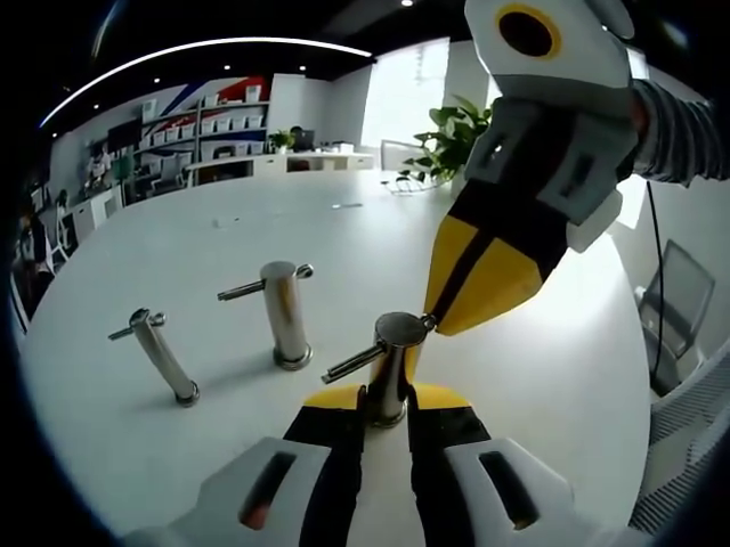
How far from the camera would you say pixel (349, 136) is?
4036 millimeters

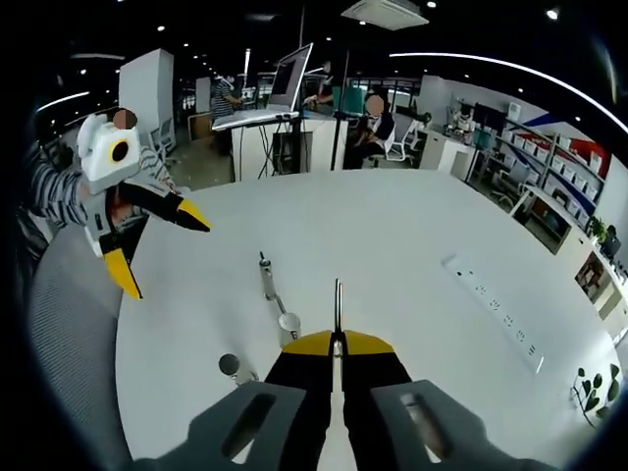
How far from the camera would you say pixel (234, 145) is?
1708 millimeters

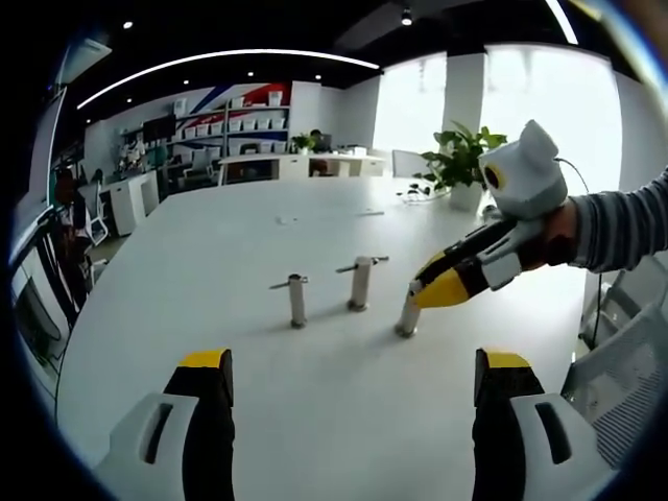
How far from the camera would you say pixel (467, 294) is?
166 millimeters

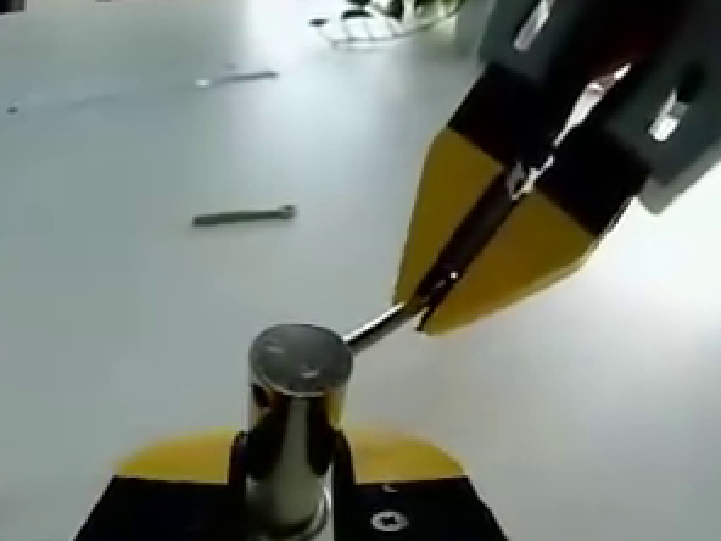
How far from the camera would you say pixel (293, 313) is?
201 millimeters

